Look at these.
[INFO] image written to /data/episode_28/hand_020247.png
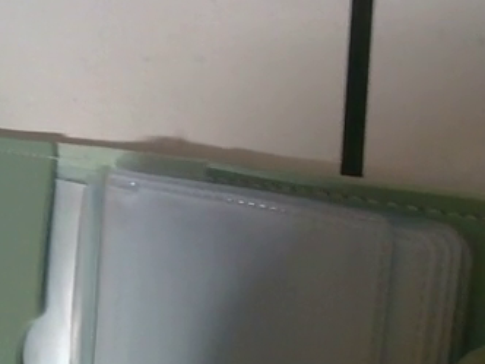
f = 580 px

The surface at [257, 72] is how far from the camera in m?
0.106 meters.
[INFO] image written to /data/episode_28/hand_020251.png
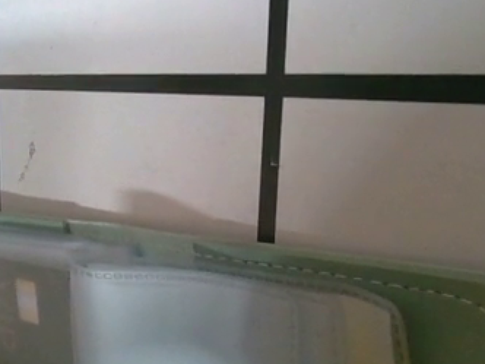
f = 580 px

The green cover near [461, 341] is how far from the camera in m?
0.084 meters.
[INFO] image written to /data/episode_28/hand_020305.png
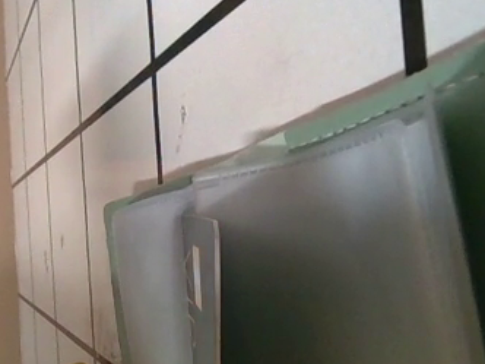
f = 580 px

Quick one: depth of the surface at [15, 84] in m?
0.477 meters.
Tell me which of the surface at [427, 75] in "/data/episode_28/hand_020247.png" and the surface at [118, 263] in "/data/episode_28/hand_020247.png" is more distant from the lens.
The surface at [118, 263] in "/data/episode_28/hand_020247.png".
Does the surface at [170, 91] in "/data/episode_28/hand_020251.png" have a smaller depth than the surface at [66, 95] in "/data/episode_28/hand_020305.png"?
Yep.
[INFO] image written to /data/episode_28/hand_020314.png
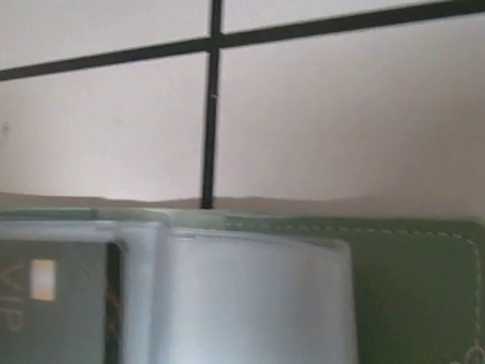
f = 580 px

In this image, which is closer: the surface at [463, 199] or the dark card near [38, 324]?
The surface at [463, 199].
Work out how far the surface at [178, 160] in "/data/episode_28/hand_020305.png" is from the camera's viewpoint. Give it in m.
0.151 meters.
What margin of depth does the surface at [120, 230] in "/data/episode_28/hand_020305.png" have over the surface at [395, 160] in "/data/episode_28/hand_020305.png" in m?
0.089 meters.
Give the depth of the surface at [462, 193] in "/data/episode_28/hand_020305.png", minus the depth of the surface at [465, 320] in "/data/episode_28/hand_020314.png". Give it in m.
-0.044 meters.
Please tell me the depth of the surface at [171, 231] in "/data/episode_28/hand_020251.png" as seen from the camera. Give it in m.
0.121 meters.
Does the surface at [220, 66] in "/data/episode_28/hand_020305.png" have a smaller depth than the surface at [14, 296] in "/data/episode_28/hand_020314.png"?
Yep.
